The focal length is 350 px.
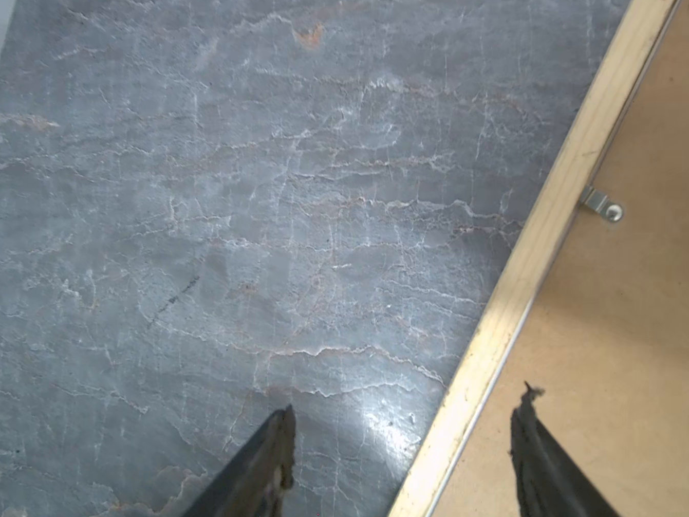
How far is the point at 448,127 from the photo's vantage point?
17.1 cm

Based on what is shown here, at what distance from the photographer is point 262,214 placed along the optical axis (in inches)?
8.72

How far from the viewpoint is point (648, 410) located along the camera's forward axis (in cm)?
13.0

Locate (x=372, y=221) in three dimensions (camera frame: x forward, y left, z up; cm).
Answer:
(19.1, -1.7, 1.9)

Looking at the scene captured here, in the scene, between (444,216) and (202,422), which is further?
(202,422)

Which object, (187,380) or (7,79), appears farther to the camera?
(7,79)

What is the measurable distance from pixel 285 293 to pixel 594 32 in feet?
0.67

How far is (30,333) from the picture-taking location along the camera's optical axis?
31.2 centimetres

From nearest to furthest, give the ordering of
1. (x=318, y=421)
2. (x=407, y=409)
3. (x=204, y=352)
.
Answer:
(x=407, y=409) < (x=318, y=421) < (x=204, y=352)

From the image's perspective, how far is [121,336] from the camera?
27.2 cm

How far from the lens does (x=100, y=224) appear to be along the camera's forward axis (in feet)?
0.92

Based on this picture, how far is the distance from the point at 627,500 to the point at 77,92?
1.342 feet

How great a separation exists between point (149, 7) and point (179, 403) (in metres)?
0.25

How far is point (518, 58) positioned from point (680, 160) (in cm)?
8.3

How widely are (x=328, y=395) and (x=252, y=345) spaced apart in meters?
0.06

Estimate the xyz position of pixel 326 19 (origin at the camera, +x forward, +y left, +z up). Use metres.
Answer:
(0.201, 0.010, 0.132)

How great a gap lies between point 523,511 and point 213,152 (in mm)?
233

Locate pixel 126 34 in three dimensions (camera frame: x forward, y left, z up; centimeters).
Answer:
(26.8, 15.4, 15.2)

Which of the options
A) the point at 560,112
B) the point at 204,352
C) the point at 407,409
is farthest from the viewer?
the point at 204,352

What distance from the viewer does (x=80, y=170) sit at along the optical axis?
0.946 feet

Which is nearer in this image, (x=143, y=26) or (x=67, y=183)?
(x=143, y=26)

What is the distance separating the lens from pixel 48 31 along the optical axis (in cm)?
30.3

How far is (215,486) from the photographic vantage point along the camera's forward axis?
2.90 inches
